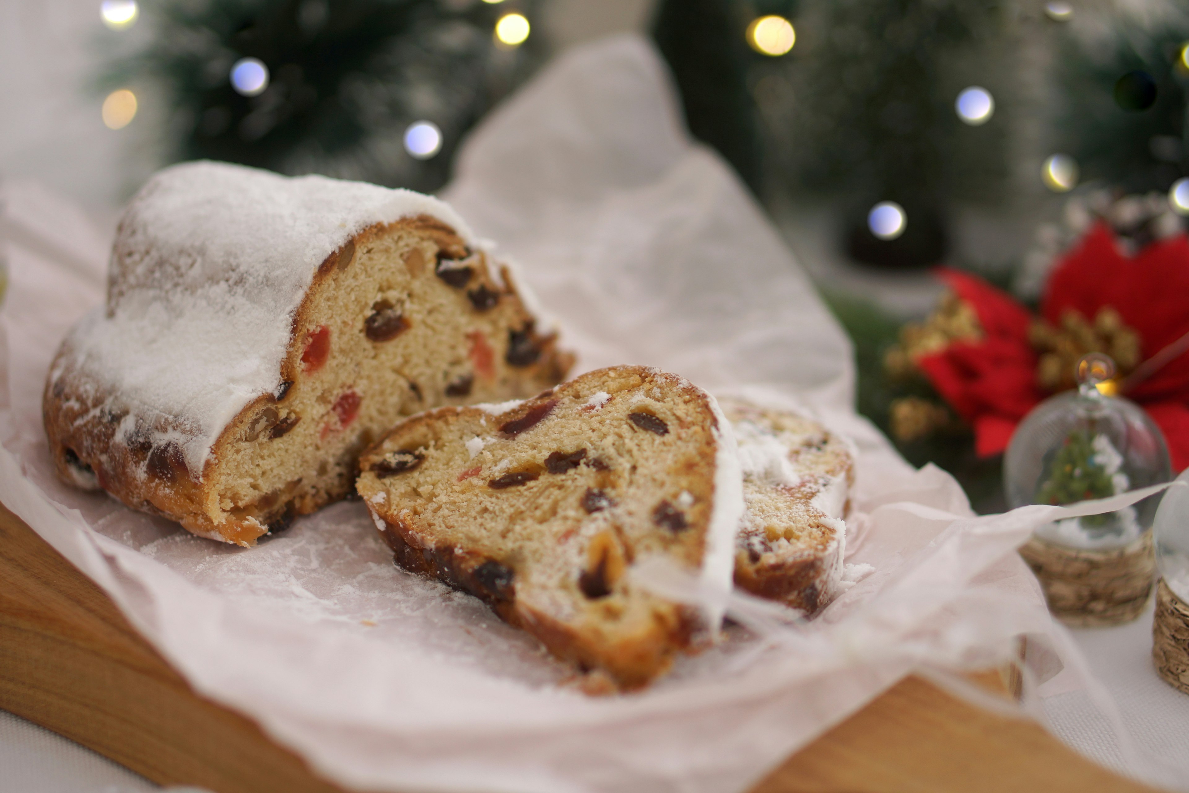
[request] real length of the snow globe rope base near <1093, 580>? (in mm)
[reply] 37
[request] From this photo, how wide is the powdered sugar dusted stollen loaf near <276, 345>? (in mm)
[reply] 108
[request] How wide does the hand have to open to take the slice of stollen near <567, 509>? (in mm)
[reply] 104
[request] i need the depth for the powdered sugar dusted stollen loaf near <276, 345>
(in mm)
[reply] 364
